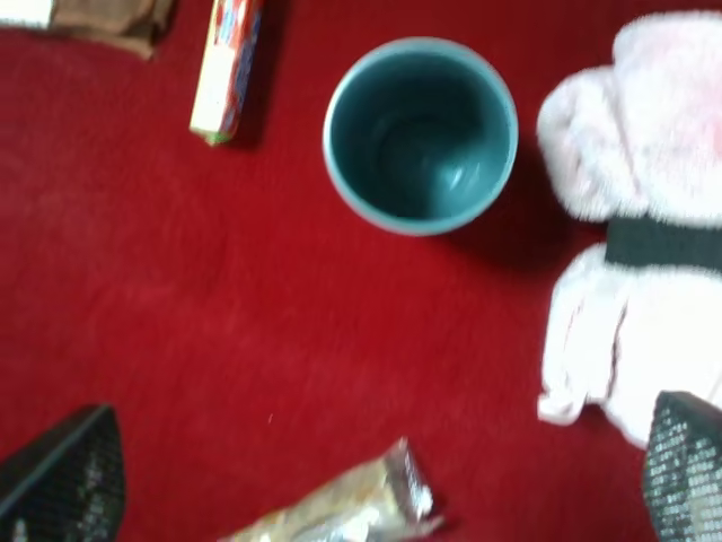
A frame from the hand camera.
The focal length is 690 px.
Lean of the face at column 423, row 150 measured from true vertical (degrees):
86
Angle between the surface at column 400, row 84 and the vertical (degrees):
5
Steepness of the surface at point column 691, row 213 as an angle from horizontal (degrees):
43
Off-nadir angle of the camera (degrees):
7
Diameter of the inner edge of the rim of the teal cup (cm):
6.6
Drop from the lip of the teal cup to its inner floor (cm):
11.4
